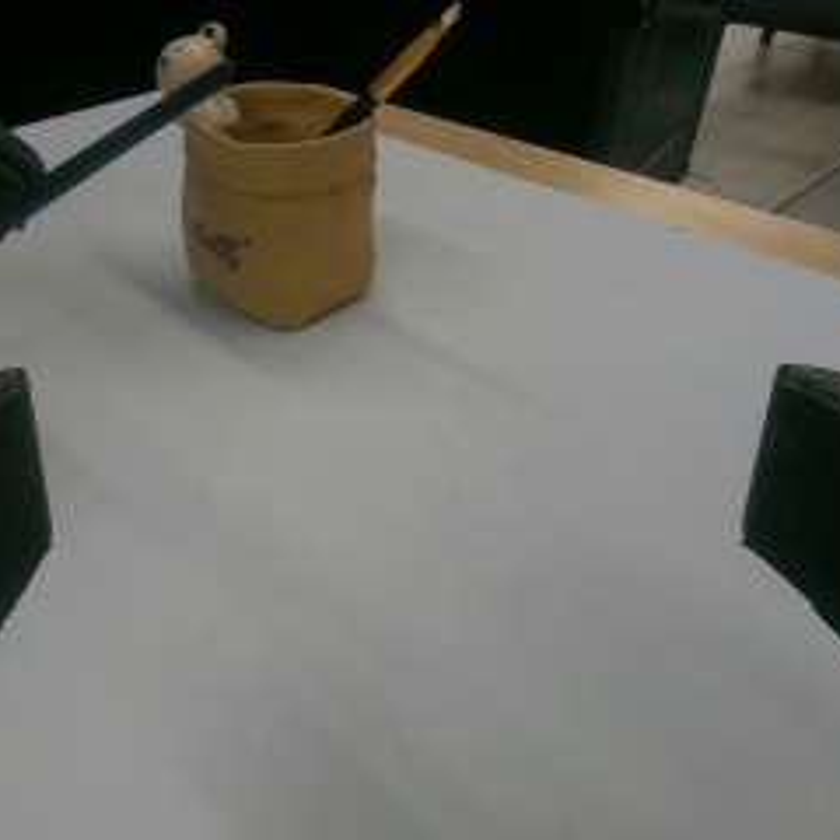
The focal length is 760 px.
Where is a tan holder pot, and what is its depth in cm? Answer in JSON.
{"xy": [278, 183], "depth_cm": 27.2}
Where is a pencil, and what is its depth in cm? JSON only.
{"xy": [89, 162], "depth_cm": 21.3}
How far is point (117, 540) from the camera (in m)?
0.226
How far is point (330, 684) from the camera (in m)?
0.188
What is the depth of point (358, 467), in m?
0.249
